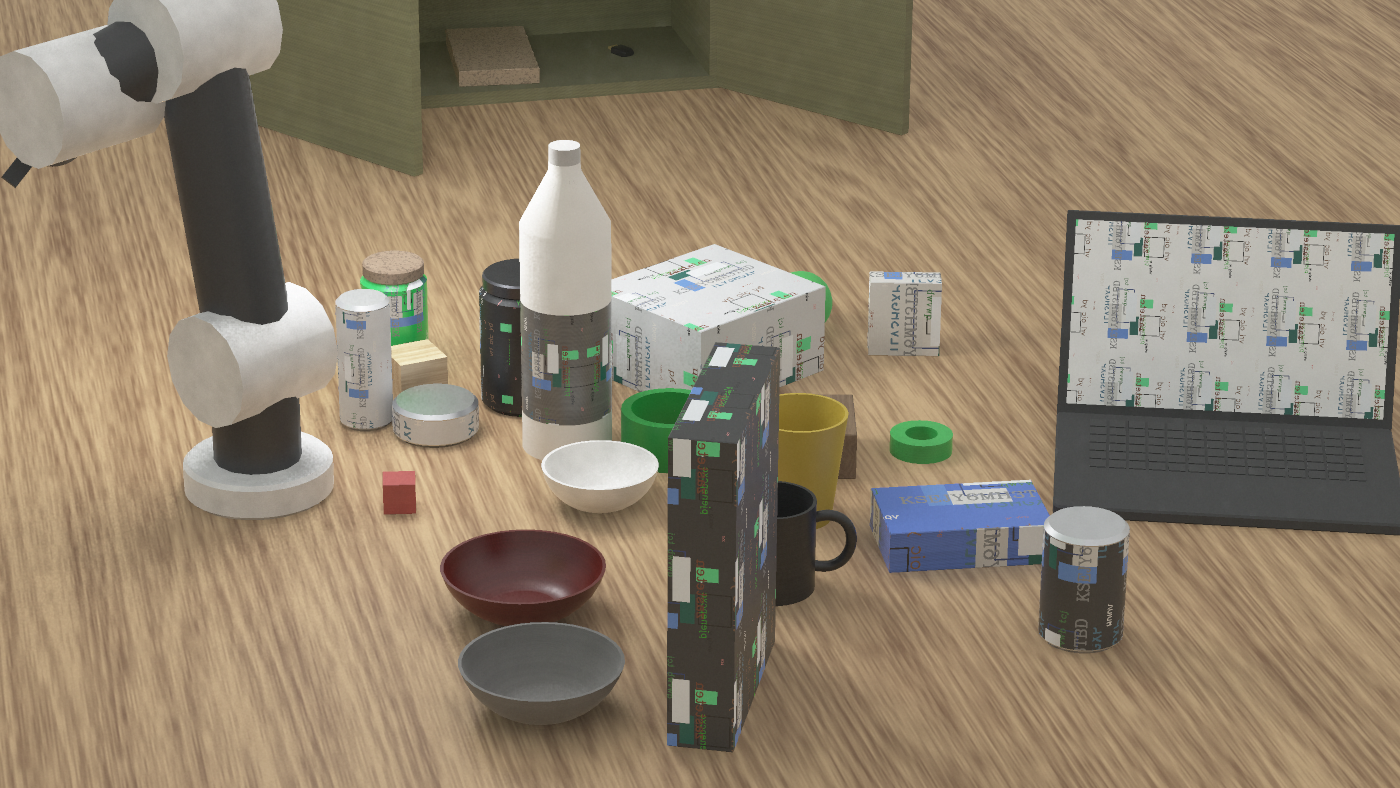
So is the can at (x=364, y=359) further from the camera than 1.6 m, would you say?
yep
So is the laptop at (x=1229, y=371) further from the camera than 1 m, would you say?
yep
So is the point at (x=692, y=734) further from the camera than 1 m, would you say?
yep
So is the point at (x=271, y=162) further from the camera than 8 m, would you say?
nope
